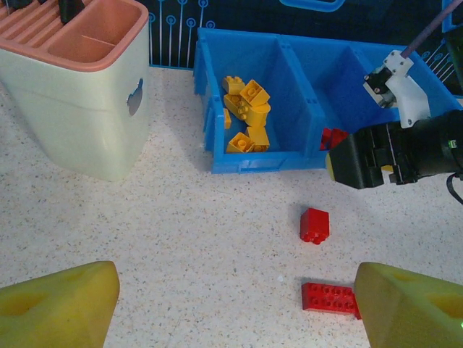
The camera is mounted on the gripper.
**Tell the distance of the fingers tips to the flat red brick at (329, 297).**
~32 cm

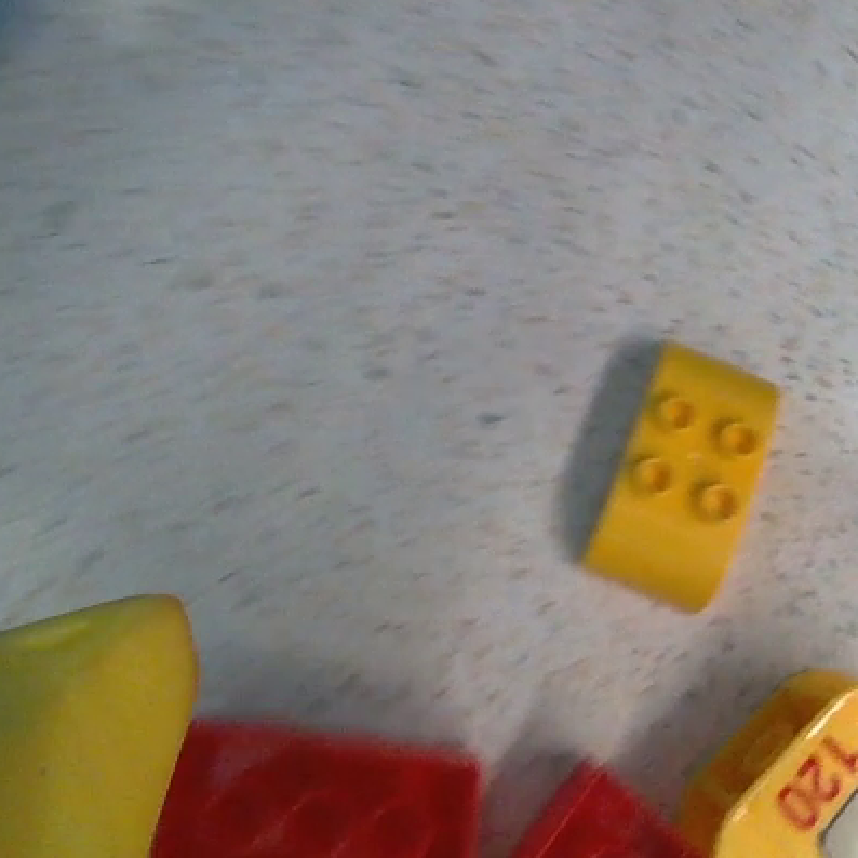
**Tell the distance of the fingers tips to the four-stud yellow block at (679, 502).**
~11 cm

